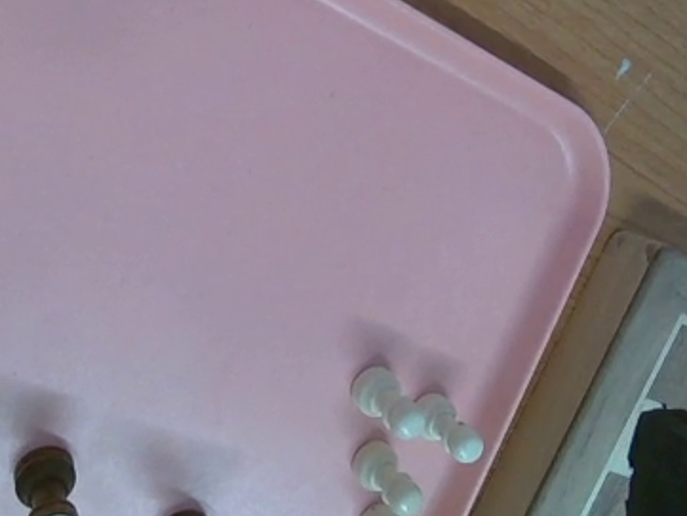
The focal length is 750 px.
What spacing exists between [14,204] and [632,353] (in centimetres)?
21.7

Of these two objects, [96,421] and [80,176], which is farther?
[96,421]

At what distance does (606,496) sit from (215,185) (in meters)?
0.192

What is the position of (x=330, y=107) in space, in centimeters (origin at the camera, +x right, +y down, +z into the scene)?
(-0.4, -4.6, 22.5)

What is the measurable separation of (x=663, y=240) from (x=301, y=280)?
0.518ft

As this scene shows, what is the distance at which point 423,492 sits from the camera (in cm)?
28.4

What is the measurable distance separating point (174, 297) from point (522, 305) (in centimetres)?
12.9

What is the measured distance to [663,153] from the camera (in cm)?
29.5

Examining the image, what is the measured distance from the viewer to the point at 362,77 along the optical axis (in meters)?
0.226

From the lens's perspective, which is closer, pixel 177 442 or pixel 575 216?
pixel 177 442

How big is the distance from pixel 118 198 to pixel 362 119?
78mm

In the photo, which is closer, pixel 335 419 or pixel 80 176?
pixel 80 176

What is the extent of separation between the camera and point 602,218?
27.0 cm

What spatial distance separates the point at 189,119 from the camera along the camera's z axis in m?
0.207

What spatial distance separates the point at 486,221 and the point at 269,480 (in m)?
0.114

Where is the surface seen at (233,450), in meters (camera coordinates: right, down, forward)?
(-0.036, 0.062, 0.244)

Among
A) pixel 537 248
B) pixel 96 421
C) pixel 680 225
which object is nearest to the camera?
pixel 96 421

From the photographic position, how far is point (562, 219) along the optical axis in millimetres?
275

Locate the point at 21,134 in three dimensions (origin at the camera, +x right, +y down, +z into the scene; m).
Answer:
(-0.085, -0.032, 0.188)

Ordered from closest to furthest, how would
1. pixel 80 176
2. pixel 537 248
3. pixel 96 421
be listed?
1. pixel 80 176
2. pixel 96 421
3. pixel 537 248

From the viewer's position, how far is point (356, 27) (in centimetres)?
22.1

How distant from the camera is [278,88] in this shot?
21.6 cm

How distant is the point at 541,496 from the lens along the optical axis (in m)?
0.284
